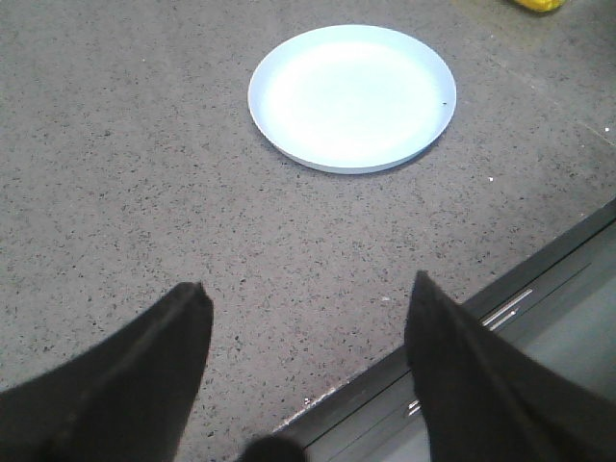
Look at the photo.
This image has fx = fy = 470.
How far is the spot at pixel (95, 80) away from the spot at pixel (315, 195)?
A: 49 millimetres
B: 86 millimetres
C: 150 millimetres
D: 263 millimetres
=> D
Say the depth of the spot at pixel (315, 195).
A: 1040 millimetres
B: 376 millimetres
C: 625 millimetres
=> B
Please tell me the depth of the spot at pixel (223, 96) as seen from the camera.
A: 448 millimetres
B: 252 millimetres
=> A
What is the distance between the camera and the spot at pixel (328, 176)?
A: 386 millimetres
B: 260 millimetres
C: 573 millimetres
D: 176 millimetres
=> A
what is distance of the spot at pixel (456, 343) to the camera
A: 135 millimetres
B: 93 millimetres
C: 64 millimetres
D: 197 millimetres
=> B
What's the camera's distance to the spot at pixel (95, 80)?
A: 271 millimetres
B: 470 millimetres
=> B
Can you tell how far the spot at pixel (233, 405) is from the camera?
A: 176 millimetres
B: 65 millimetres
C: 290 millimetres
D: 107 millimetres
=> C
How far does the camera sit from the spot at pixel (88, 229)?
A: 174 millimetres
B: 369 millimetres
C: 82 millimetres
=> B
